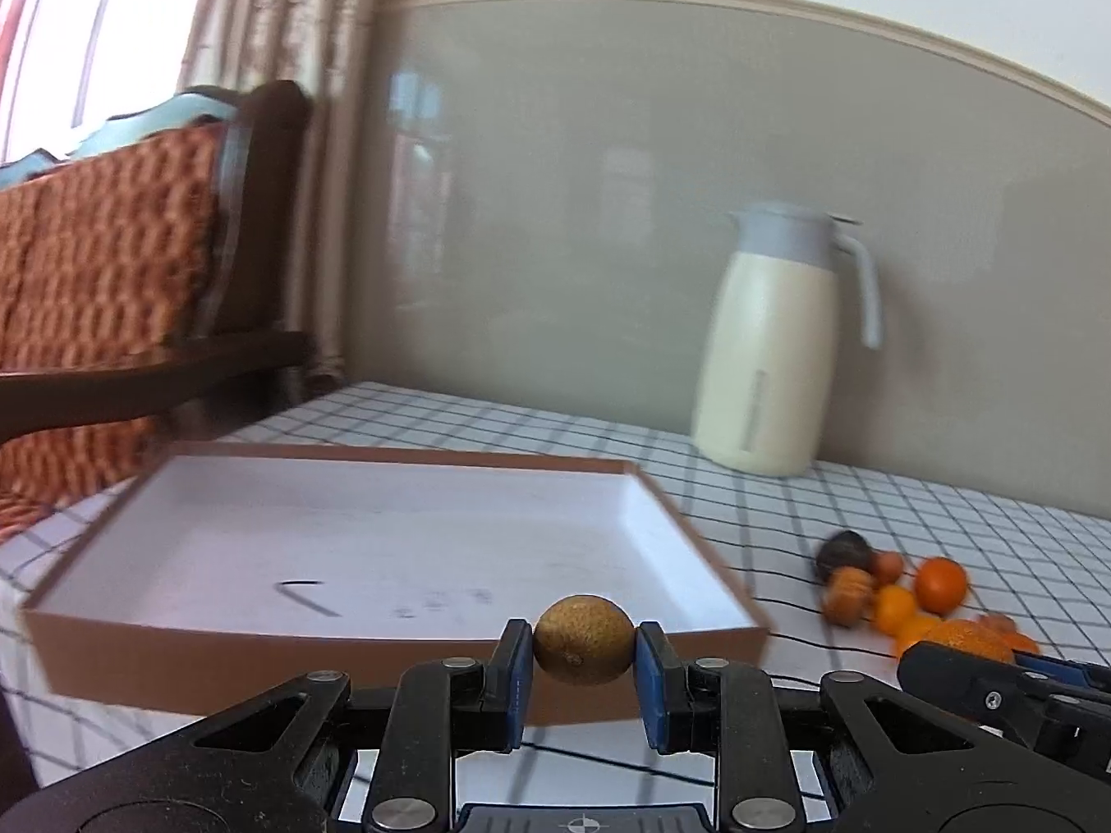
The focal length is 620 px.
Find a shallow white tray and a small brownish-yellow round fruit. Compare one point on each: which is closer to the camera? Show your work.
Shallow white tray: pixel (240, 568), depth ≈ 31.2 cm
Small brownish-yellow round fruit: pixel (582, 634), depth ≈ 13.5 cm
Comparison: 13.5 < 31.2
Closer to the camera: small brownish-yellow round fruit
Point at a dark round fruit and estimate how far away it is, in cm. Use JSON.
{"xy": [847, 550], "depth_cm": 38.6}
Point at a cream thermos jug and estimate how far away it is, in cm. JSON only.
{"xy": [769, 357], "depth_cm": 56.0}
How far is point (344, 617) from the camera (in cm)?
29.0
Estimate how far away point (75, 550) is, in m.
0.222
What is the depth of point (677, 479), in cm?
56.4
